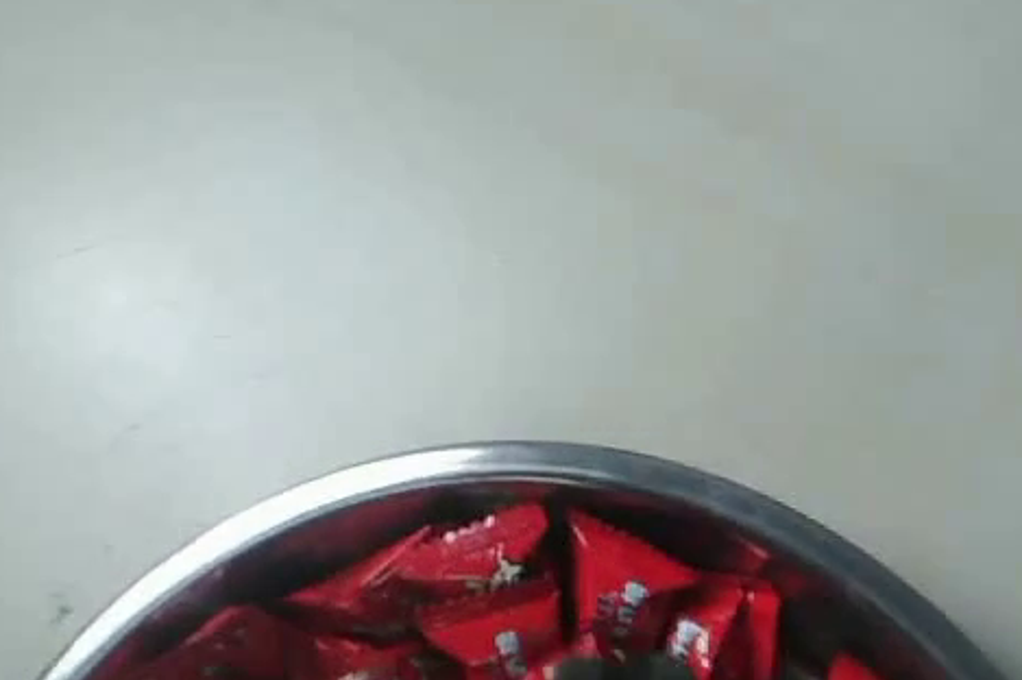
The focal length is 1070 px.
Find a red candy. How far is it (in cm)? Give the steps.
Position in the image: (624, 578)
Edge pixels: (584, 629), (637, 539)
Size in the image = sqrt((637 - 584)^2 + (629 - 539)^2) = 104 px
Physical size: about 2.1 cm
Distance = focal length * physical size / size in the image = 1070 * 2.1 / 104 = 21.6 cm
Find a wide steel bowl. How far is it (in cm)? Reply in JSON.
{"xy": [314, 526], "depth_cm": 21.7}
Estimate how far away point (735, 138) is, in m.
0.257
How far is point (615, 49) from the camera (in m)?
0.270
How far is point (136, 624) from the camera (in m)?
0.216
